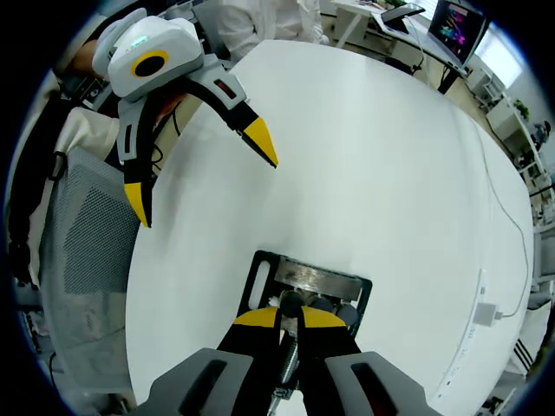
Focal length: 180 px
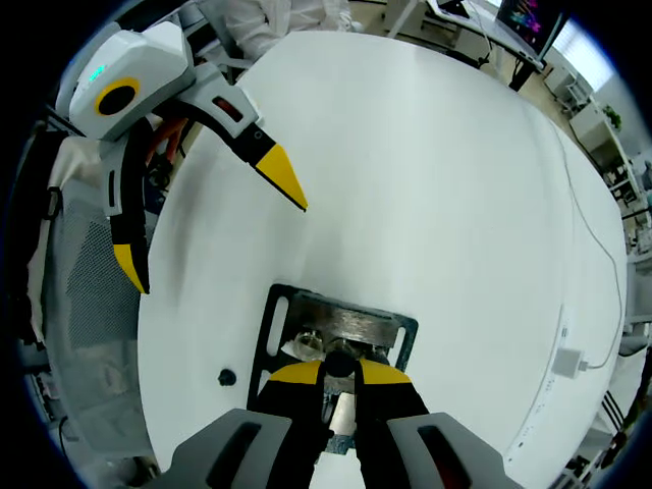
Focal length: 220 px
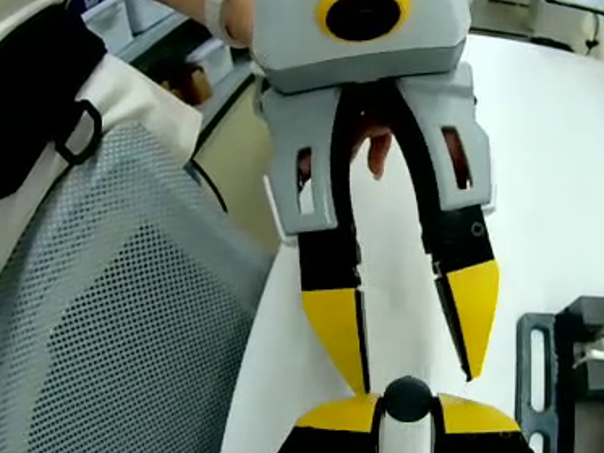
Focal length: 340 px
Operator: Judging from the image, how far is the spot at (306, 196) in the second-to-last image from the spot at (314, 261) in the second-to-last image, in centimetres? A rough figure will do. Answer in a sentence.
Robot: The distance is about 6 cm.
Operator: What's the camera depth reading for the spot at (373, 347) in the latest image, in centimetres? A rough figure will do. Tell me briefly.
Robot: Approximately 21 cm.
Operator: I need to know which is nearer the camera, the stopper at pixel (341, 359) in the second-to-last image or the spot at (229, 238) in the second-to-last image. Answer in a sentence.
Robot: That's the stopper at pixel (341, 359) in the second-to-last image.
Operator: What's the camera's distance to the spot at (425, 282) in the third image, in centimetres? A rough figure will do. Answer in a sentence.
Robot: The camera is 23 cm from the spot at (425, 282) in the third image.
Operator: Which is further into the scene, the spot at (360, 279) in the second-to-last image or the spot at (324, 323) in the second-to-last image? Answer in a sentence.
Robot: It's the spot at (360, 279) in the second-to-last image.
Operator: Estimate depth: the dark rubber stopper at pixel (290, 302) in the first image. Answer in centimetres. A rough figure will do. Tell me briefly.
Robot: Somewhere near 12 cm.
